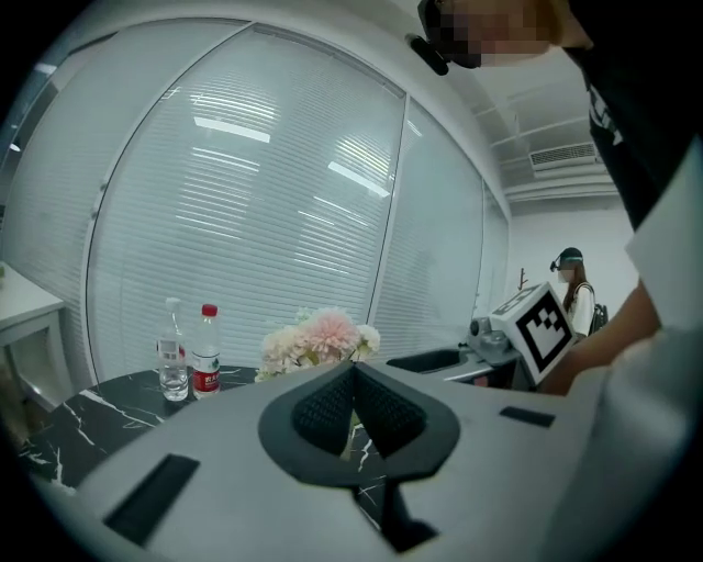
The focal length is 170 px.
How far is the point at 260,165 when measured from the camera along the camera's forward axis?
455mm

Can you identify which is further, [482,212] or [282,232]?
[482,212]

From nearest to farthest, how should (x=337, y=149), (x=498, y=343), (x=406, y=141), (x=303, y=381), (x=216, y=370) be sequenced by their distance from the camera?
(x=303, y=381)
(x=498, y=343)
(x=216, y=370)
(x=337, y=149)
(x=406, y=141)

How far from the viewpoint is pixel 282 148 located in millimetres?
480

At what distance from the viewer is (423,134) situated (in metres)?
0.819

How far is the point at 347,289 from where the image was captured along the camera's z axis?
0.646 metres

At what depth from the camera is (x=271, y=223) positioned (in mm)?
499

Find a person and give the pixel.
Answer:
(570, 289)

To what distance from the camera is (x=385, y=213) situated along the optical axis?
0.693 meters

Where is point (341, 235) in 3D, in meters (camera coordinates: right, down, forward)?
(-0.035, -0.170, 0.616)

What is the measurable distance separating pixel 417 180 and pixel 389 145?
0.241 meters

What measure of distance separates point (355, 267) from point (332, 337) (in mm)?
503

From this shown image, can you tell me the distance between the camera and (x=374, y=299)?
67.3cm

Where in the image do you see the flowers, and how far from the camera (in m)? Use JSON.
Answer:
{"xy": [317, 338], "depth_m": 0.161}

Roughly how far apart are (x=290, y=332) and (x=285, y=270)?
410mm

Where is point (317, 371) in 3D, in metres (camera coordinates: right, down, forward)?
(-0.018, 0.052, 0.087)

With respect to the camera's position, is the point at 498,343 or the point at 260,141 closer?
the point at 498,343

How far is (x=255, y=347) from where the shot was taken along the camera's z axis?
496mm

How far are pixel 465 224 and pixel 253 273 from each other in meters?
1.356
